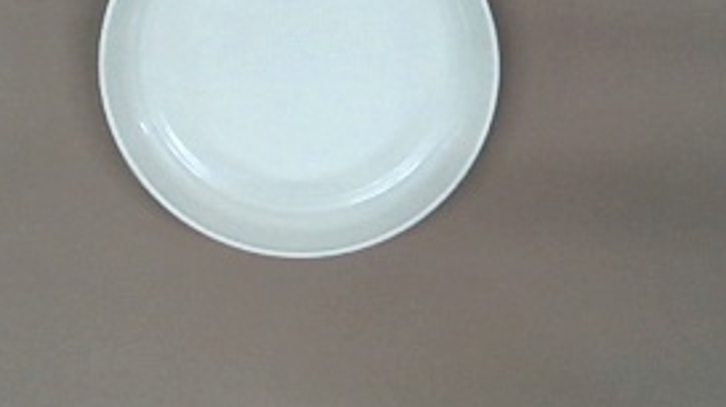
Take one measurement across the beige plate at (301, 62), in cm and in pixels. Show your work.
Physical size: about 19.9 cm
Opposite edges: (99, 66), (501, 66)
Size in pixels = 501 - 99 = 402 px
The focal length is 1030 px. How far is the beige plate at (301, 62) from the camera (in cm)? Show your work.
Depth = focal length * physical size / size in pixels = 1030 * 19.9 / 402 = 51.0 cm
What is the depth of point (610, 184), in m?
0.554
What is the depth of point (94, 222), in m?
0.559
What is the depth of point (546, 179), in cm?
55.3
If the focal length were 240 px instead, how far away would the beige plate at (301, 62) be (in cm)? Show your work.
Depth = focal length * physical size / size in pixels = 240 * 19.9 / 402 = 11.9 cm
